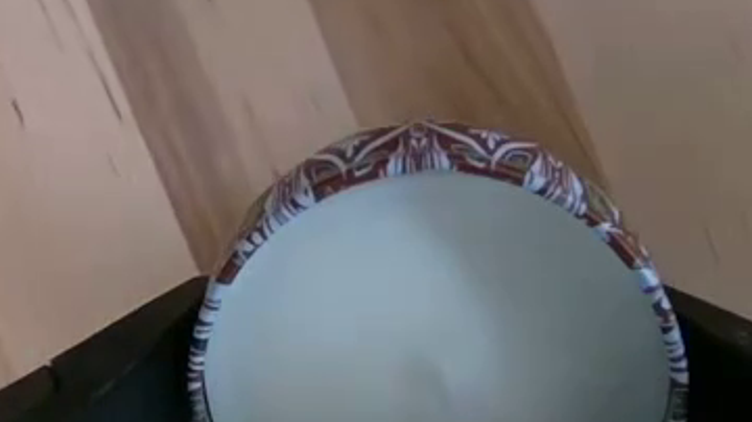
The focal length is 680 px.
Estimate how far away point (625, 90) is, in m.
0.141
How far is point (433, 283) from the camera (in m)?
0.083
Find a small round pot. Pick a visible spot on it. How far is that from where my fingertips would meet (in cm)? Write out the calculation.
Where the fingertips would meet: pixel (434, 303), depth ≈ 10.9 cm
Small round pot: pixel (435, 366), depth ≈ 8.5 cm
Ahead = object depth - fingertip depth = 8.5 - 10.9 = -2.4 cm
Right of the fingertips ≈ -0.2 cm
Down from the fingertips ≈ 0.4 cm
Straight-line distance = √(ahead² + right² + down²) = √((-2.4)² + (-0.2)² + 0.4²) = 2.4 cm
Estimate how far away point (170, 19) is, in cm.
14.3
